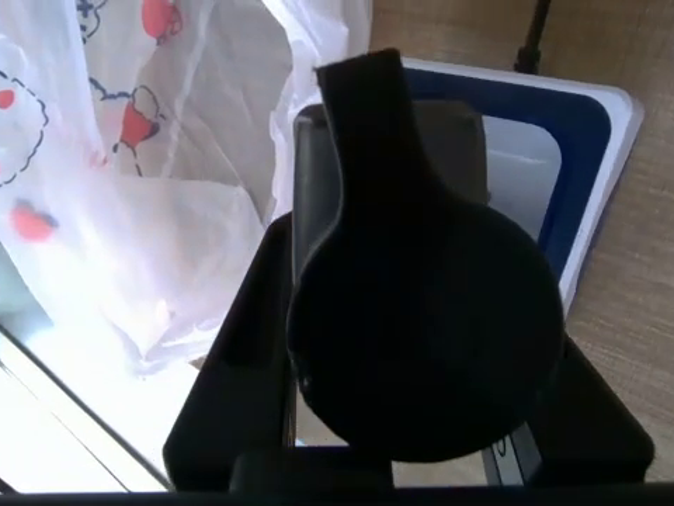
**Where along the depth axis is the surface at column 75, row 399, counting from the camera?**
208.8 centimetres

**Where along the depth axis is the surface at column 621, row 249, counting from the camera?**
20.0 centimetres

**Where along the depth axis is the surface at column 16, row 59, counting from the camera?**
24.2 centimetres

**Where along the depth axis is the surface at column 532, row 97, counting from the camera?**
16.1 centimetres

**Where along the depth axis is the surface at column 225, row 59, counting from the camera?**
30.3 centimetres

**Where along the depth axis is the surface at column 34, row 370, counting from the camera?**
221.0 centimetres

